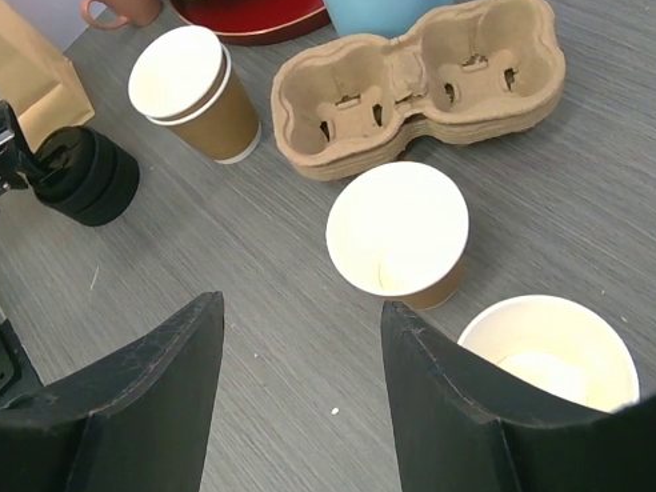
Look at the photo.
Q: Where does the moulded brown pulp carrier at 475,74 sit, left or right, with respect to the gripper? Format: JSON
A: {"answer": "right"}
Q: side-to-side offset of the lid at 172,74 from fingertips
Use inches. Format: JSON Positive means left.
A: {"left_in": 4.4}
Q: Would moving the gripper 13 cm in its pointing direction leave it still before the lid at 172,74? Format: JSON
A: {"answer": true}
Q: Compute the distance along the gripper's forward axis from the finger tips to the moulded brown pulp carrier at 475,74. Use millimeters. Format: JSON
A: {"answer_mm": 286}
